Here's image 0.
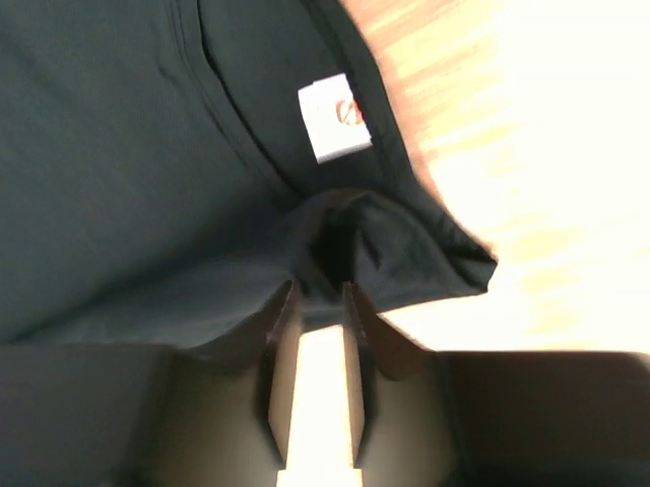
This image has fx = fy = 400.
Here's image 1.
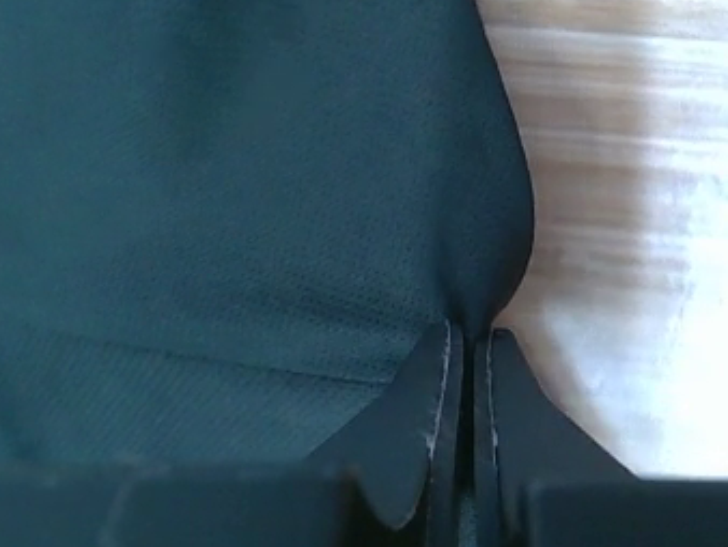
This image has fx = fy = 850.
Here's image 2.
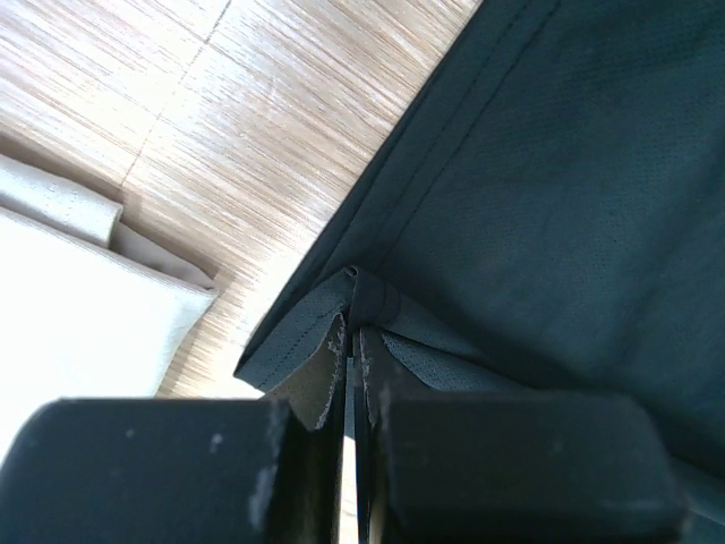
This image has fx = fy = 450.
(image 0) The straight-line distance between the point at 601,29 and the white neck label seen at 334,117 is four inches.
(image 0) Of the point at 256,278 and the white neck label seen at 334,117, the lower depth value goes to the white neck label seen at 334,117.
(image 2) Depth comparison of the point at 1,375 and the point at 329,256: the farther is the point at 1,375.
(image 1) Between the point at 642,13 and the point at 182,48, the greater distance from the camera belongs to the point at 182,48.
